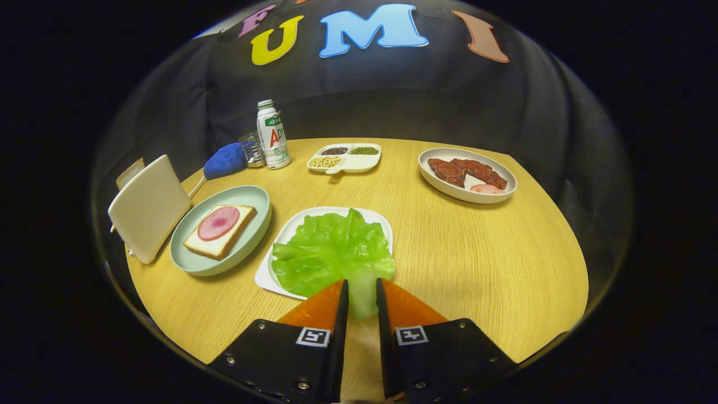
The point at (225,181) sits 16.2 in from the camera.
From the lens, the point at (401,302) is about 4.0 in away.
The straight-line distance between the point at (426,258) and the point at (466,270) is 2.0 in.
Measured from the camera, the point at (284,235) is 8.9 in away.
